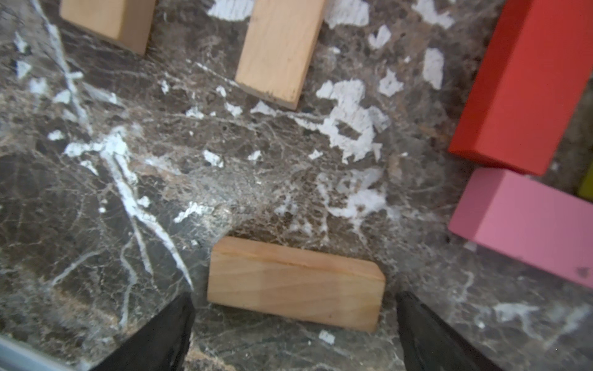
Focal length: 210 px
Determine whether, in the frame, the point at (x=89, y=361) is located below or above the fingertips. In the frame, the point at (x=89, y=361) is below the fingertips.
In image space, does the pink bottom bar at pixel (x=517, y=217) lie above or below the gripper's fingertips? The pink bottom bar at pixel (x=517, y=217) appears above the gripper's fingertips in the 2D image.
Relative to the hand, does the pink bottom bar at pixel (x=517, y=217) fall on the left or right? That's right.
